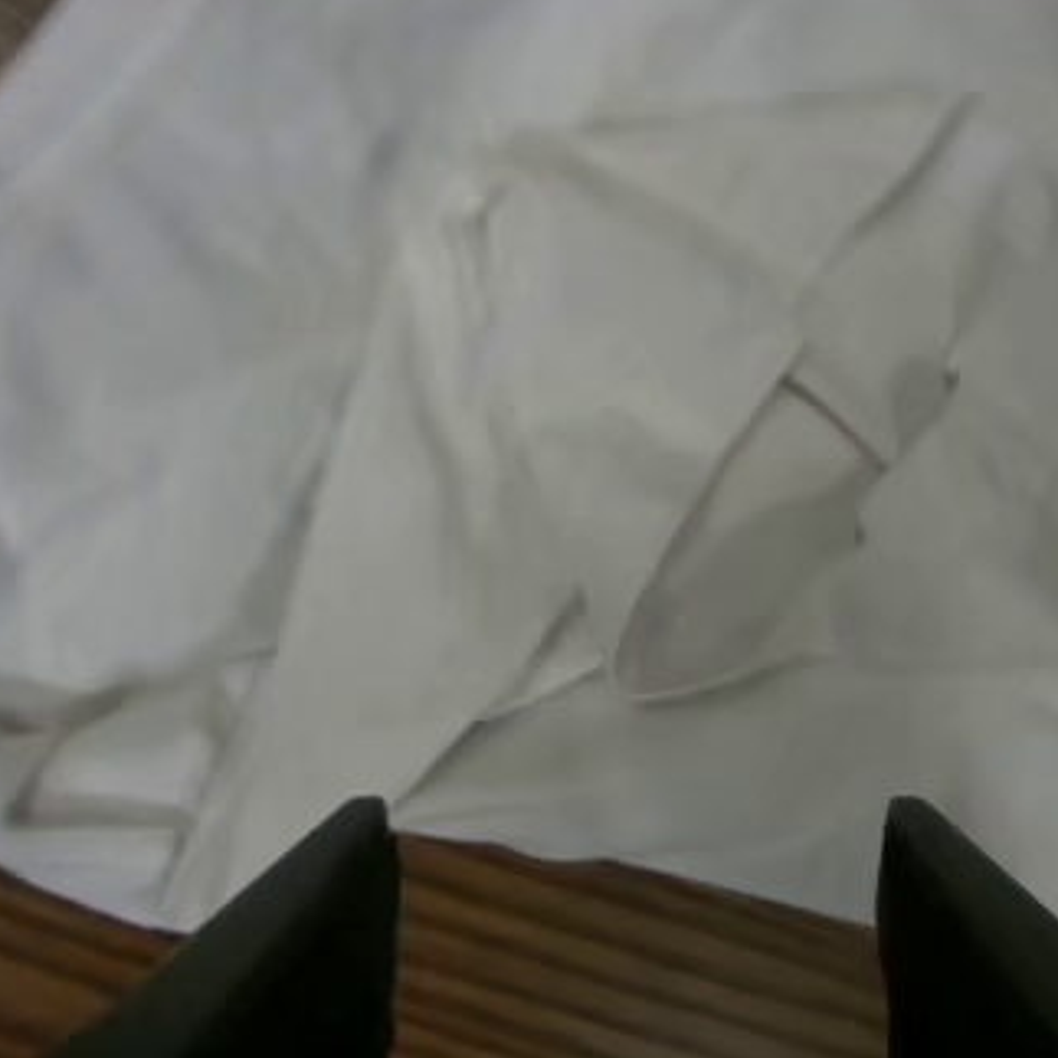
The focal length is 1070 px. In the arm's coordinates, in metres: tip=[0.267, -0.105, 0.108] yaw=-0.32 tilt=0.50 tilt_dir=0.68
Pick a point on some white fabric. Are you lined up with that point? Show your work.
White fabric: at (705, 358)
Going straight down, the gripper lands at: (473, 620)
Offset right in the image ≈ 0.046 m
Offset up in the image ≈ 0.051 m
Image right, in the arm's axes = (cos(yaw), sin(yaw)) = (cos(-0.32), sin(-0.32)) = (0.949, -0.315)
Image up, in the arm's axes = (-sin(yaw), cos(yaw)) = (0.315, 0.949)
Move = offset right × image right + offset up × image up = 0.046 × (0.949, -0.315) + 0.051 × (0.315, 0.949) = (0.060, 0.034) m
Target = tip + move = (0.267, -0.105) + (0.060, 0.034) = (0.327, -0.071) m
Length of the move = √(0.060² + 0.034²) = 0.069 m
Lined up (within 0.02 m)? 0.069 ≥ 0.02, so no
